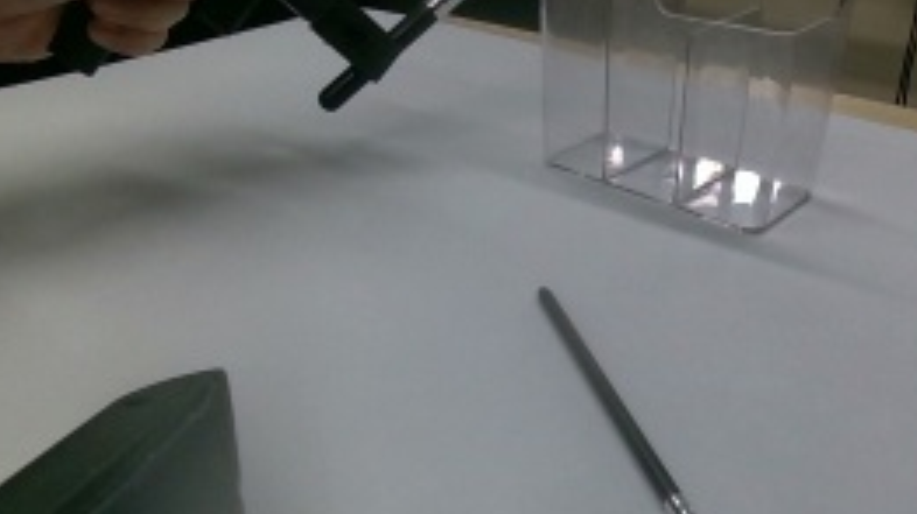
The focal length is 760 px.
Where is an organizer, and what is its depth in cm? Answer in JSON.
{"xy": [691, 33], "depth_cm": 30.5}
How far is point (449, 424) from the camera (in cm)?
23.6
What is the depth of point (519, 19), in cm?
143.7
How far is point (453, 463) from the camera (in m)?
0.223
